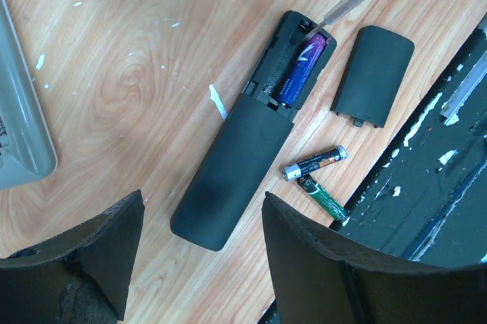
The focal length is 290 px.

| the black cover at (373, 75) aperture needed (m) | 0.038 |
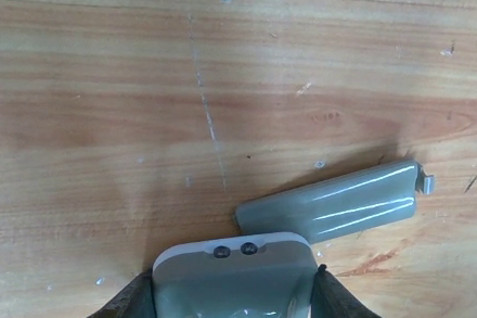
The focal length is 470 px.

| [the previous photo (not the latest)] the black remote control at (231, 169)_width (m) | 0.038 |
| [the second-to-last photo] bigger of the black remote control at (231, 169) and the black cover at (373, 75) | black remote control |
